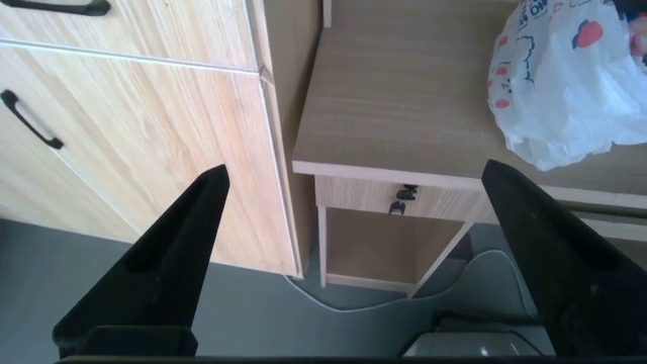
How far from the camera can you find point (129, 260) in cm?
8.4

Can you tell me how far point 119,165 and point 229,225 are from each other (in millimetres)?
268

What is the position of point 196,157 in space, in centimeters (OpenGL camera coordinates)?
(-21.6, 5.5, -57.2)

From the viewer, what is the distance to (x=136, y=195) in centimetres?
74.8

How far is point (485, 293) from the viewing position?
1.08 m

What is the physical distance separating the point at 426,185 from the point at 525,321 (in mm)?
854

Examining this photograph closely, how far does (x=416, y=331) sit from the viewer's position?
3.374 ft

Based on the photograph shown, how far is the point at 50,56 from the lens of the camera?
43.5cm

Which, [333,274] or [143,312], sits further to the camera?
[333,274]

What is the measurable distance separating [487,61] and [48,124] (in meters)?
0.79

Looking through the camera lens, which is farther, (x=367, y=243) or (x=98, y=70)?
(x=367, y=243)

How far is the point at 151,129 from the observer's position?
1.742ft

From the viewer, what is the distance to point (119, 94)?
0.47 metres

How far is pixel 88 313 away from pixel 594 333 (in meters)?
0.12

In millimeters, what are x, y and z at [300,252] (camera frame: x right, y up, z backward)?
(-60, -172, -913)

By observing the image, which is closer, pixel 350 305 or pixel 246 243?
pixel 246 243

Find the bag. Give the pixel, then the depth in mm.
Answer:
(567,86), 370 mm

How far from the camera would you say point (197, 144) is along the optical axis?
1.774ft
